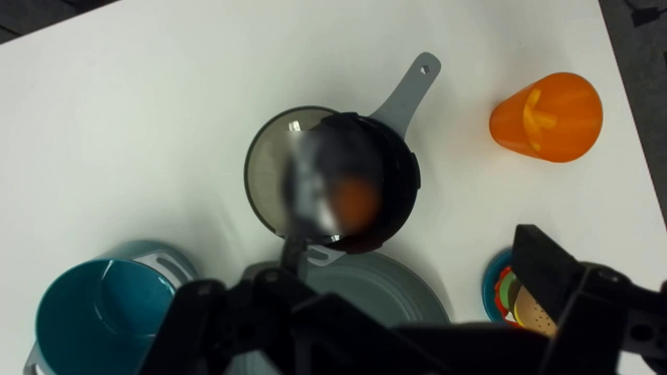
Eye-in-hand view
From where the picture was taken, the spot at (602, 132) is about 0.427 meters away.
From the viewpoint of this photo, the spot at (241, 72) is 0.378 meters away.
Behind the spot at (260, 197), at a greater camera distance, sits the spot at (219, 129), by 0.062 meters.
